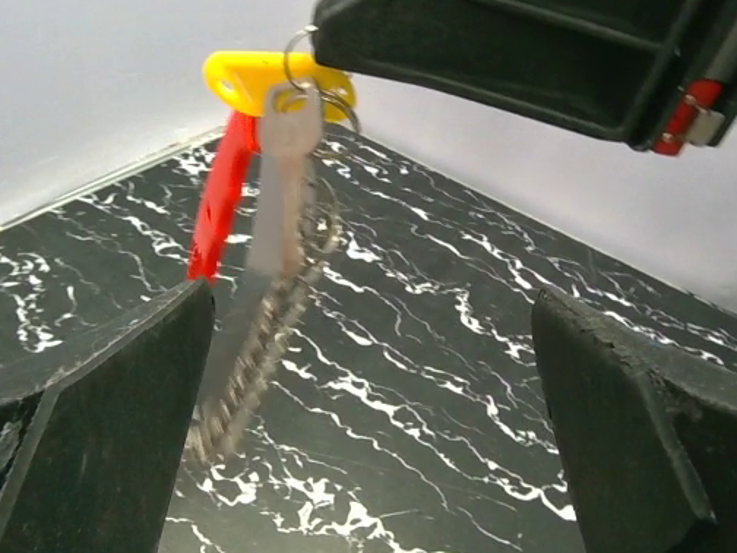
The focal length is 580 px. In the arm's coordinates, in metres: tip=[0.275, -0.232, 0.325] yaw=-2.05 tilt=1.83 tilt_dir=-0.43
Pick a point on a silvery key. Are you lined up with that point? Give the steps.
Silvery key: pixel (281, 180)
Spot straight below the gripper: below the picture
Gap right in the picture: about -0.027 m
Gap up in the picture: about 0.015 m
Picture right, in the arm's axes = (cos(yaw), sin(yaw)) = (cos(-2.05), sin(-2.05)) = (-0.461, -0.887)
Picture up, in the arm's axes = (-sin(yaw), cos(yaw)) = (0.887, -0.461)
Move = gap right * picture right + gap up * picture up = -0.027 * (-0.461, -0.887) + 0.015 * (0.887, -0.461) = (0.026, 0.017) m
New position = tip + move = (0.275, -0.232) + (0.026, 0.017) = (0.301, -0.215) m
Length of the move = sqrt(0.026^2 + 0.017^2) = 0.031 m
Lined up (within 0.02 m)? 0.031 >= 0.02, so no
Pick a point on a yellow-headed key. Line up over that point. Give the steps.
Yellow-headed key: pixel (261, 81)
Spot straight below the gripper: below the picture
Gap right in the picture: about -0.037 m
Gap up in the picture: about 0.036 m
Picture right, in the arm's axes = (cos(yaw), sin(yaw)) = (cos(-2.05), sin(-2.05)) = (-0.461, -0.887)
Picture up, in the arm's axes = (-sin(yaw), cos(yaw)) = (0.887, -0.461)
Move = gap right * picture right + gap up * picture up = -0.037 * (-0.461, -0.887) + 0.036 * (0.887, -0.461) = (0.049, 0.016) m
New position = tip + move = (0.275, -0.232) + (0.049, 0.016) = (0.324, -0.216) m
Length of the move = sqrt(0.049^2 + 0.016^2) = 0.052 m
Lined up to begin with (within 0.02 m)? 0.052 >= 0.02, so no
